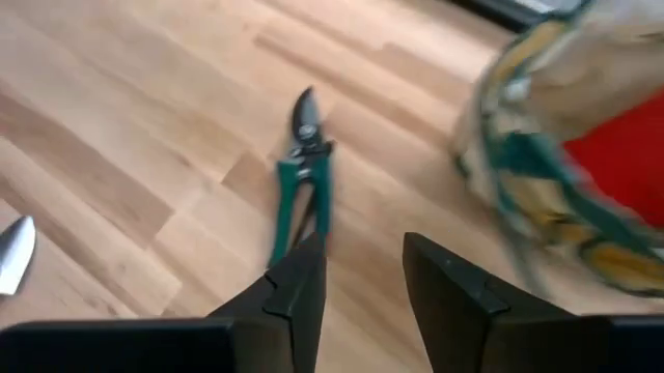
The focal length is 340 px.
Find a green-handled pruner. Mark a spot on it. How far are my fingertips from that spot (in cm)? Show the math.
Where the fingertips would meet: pixel (371, 243), depth ≈ 10.9 cm
Green-handled pruner: pixel (303, 167), depth ≈ 29.2 cm
Forward = object depth - fingertip depth = 29.2 - 10.9 = 18.3 cm
Right of the fingertips ≈ -4.1 cm
Down from the fingertips ≈ -3.5 cm
Straight-line distance = √(forward² + right² + down²) = √(18.3² + (-4.1)² + (-3.5)²) = 19.1 cm
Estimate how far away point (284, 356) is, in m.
0.053
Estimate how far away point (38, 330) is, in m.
0.034
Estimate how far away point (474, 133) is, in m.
0.210
